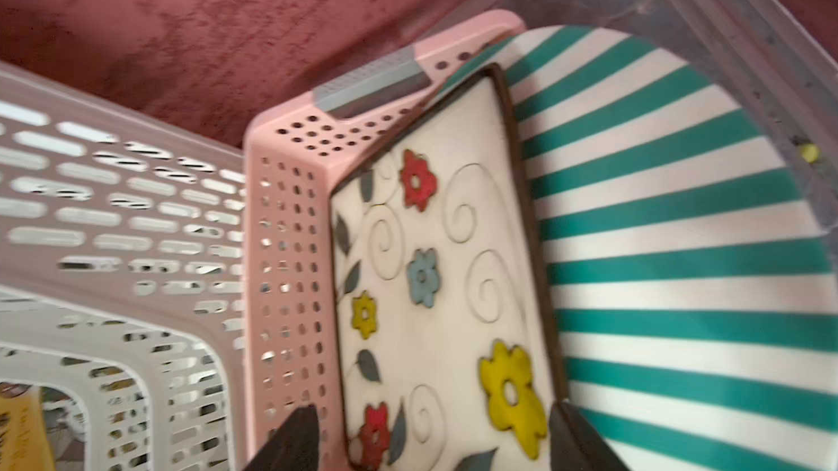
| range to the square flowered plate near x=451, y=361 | 22 centimetres. |
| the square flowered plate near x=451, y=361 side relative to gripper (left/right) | Right. |
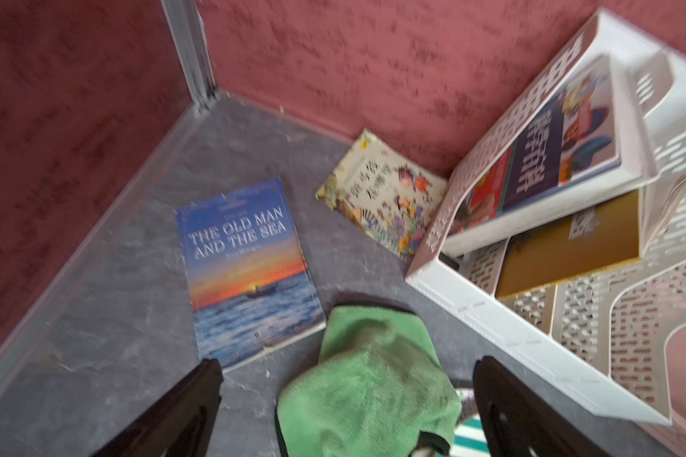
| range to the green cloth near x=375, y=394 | 28 centimetres. |
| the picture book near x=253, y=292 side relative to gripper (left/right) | Left. |
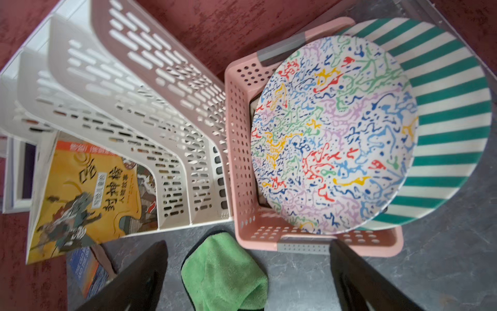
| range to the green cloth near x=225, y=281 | 32 centimetres. |
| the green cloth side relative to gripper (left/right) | Left. |
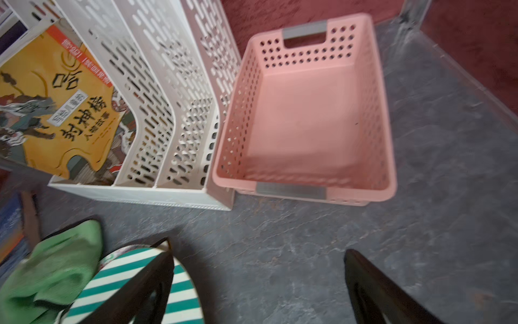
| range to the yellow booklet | 26 centimetres. |
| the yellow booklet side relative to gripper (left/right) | Left. |
